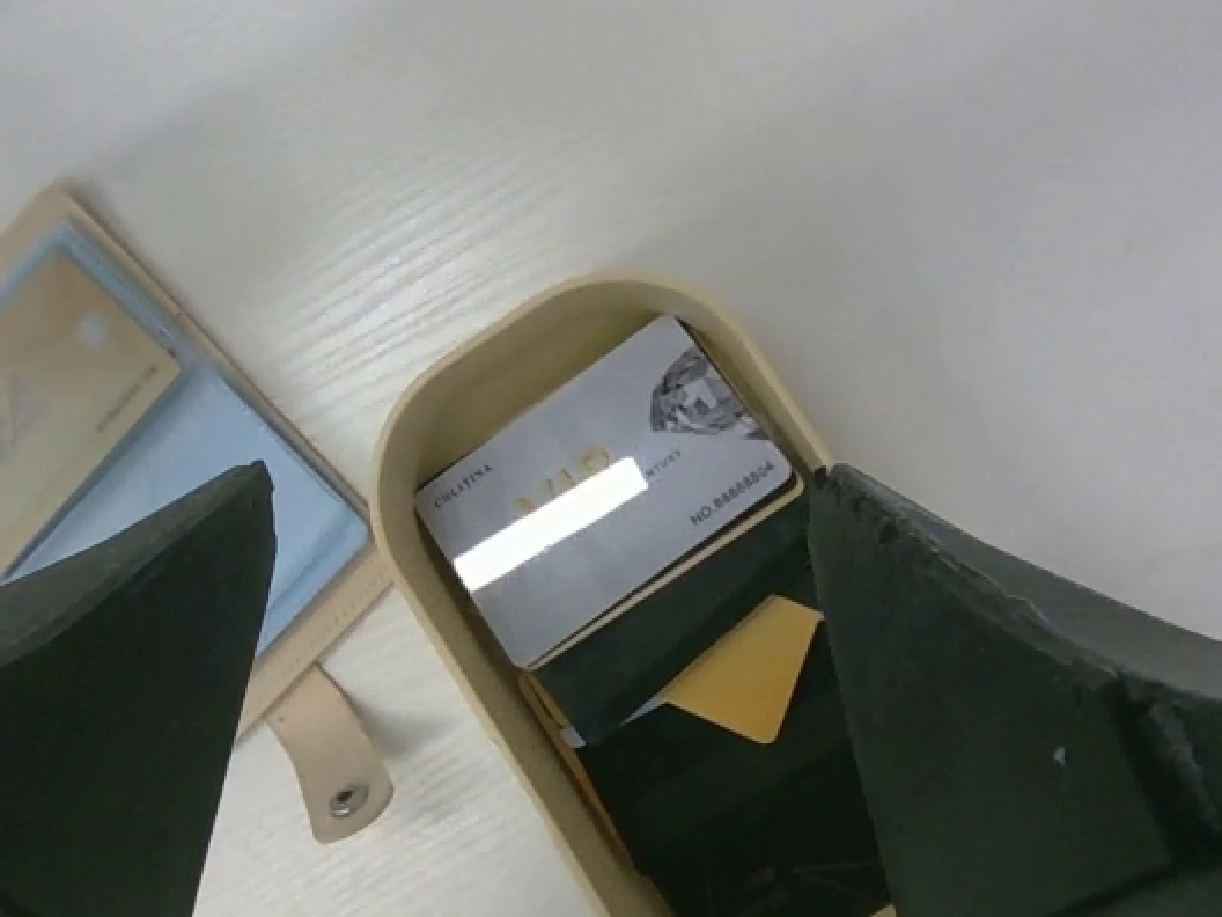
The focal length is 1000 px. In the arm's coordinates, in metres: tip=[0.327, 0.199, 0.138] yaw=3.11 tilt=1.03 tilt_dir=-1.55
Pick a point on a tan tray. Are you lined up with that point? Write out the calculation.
Tan tray: at (429, 415)
Going straight down, the gripper lands at: (578, 494)
Offset right in the picture ≈ -0.038 m
Offset up in the picture ≈ 0.021 m
Picture right, in the arm's axes = (cos(yaw), sin(yaw)) = (cos(3.11), sin(3.11)) = (-1.000, 0.032)
Picture up, in the arm's axes = (-sin(yaw), cos(yaw)) = (-0.032, -1.000)
Move = offset right × picture right + offset up × picture up = -0.038 × (-1.000, 0.032) + 0.021 × (-0.032, -1.000) = (0.037, -0.022) m
Target = tip + move = (0.327, 0.199) + (0.037, -0.022) = (0.364, 0.177) m
Length of the move = √(0.037² + (-0.022)²) = 0.043 m
Lined up (within 0.02 m)? 0.043 ≥ 0.02, so no
